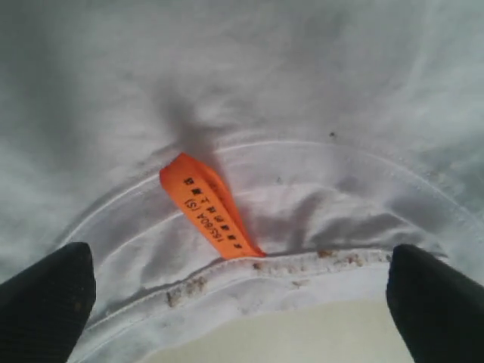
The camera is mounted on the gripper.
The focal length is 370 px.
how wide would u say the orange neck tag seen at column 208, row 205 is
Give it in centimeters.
1.6cm.
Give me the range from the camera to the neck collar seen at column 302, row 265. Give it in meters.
0.142m.
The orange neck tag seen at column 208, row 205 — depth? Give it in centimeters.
12.6cm.
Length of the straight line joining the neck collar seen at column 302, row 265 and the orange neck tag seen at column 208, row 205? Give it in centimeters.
4.5cm.
